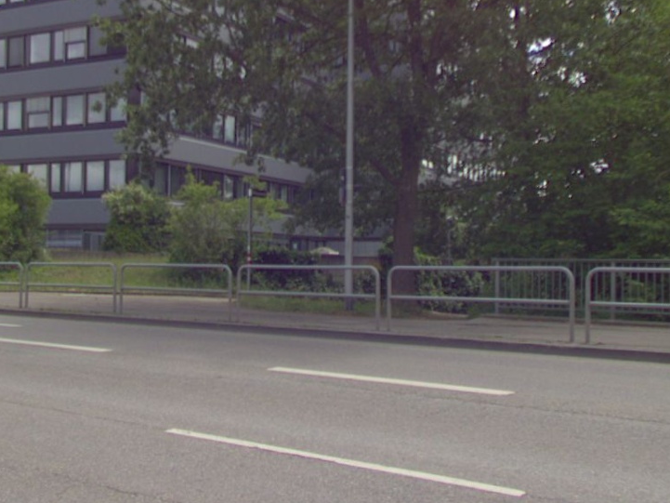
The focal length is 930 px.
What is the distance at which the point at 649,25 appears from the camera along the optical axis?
77.5ft

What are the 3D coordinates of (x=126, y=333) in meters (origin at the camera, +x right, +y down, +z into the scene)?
(-3.59, 1.38, 15.73)

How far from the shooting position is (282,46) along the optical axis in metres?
23.7

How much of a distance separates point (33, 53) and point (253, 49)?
30872 millimetres

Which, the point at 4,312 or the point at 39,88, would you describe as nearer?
the point at 4,312

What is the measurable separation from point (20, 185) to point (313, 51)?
12465 millimetres

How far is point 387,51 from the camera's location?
21.0 metres

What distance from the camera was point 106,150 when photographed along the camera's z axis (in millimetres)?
44615

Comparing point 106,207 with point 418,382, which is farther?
point 106,207

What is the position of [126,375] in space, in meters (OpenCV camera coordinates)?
(-2.37, 1.36, 10.36)

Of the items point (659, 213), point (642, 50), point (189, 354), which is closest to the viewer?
point (189, 354)

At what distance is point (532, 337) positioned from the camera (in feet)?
46.1

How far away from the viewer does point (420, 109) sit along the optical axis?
20334 mm

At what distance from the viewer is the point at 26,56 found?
1861 inches

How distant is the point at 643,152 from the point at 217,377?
12463mm

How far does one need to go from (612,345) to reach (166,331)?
7528 millimetres

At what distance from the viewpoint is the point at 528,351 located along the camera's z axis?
12.7 m

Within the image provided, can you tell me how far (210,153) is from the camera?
164ft

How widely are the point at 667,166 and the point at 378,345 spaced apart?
818 centimetres

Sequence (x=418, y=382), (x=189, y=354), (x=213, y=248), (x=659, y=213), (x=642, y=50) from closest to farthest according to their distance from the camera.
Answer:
1. (x=418, y=382)
2. (x=189, y=354)
3. (x=659, y=213)
4. (x=642, y=50)
5. (x=213, y=248)

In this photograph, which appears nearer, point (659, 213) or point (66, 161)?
point (659, 213)

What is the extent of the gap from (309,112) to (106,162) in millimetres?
26091

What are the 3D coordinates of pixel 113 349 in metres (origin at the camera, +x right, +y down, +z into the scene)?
(-3.24, 1.38, 13.29)
